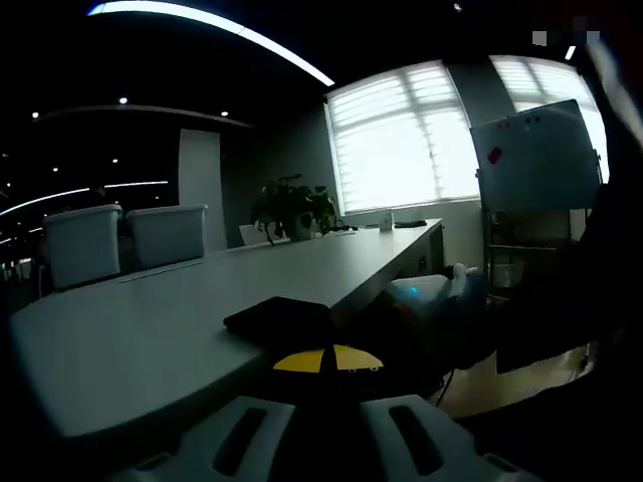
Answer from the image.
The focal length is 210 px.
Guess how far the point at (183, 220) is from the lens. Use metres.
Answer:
Roughly 0.767 metres.
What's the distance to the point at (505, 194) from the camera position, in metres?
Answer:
The camera is 0.957 metres from the point at (505, 194).
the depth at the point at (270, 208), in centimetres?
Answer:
Its depth is about 96.2 centimetres.
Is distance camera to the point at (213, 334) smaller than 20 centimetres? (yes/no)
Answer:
yes
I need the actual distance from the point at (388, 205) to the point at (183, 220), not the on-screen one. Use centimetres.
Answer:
It comes to 211.2 centimetres.
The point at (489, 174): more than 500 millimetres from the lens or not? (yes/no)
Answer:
yes
